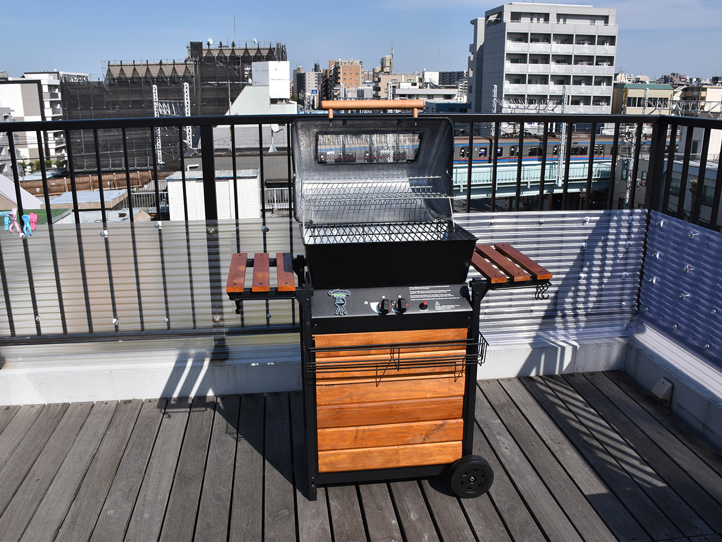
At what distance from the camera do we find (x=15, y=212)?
2.42m

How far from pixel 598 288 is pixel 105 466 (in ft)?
8.41

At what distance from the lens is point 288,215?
2566 millimetres

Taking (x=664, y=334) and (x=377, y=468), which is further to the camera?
(x=664, y=334)

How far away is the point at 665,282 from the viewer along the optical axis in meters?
2.73

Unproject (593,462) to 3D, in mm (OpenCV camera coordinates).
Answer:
(952, 781, 2140)

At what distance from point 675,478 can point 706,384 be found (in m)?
0.55

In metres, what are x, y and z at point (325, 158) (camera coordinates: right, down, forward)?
(-0.14, -0.46, 2.13)

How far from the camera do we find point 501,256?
213 centimetres

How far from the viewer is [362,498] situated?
1.93m

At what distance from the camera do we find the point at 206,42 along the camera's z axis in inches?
1889

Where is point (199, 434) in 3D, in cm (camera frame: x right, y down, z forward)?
(-73, 73, 233)

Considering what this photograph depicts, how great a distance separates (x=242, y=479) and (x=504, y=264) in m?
1.32

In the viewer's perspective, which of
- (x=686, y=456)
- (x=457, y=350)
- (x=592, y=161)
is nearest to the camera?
(x=457, y=350)

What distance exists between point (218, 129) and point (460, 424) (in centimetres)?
2588

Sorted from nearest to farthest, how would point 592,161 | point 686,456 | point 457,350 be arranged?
point 457,350 → point 686,456 → point 592,161

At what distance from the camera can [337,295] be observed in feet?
5.68

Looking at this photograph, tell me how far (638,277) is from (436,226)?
1464 mm

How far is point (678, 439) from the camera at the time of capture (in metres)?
2.30

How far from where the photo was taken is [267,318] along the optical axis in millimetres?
2690

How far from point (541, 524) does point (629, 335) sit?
1504 mm

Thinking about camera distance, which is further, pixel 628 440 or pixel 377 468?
pixel 628 440
